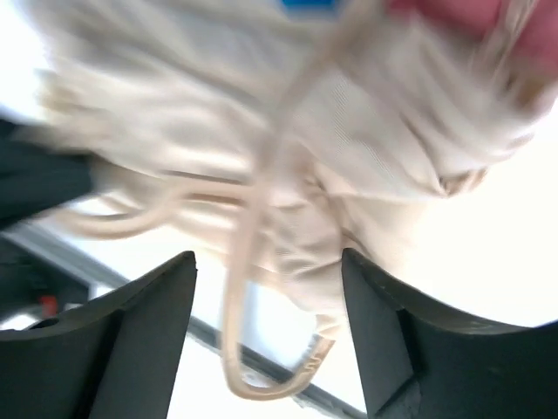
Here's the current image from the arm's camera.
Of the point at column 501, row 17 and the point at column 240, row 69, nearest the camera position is the point at column 501, row 17.
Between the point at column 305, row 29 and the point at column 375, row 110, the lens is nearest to the point at column 375, row 110.
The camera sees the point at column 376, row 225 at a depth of 25.2 centimetres.
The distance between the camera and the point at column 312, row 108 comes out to 18.3 centimetres.
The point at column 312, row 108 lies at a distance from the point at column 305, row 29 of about 9.1 centimetres.
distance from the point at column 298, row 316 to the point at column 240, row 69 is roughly 21.5 centimetres
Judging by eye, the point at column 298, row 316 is 31.1 centimetres from the camera.
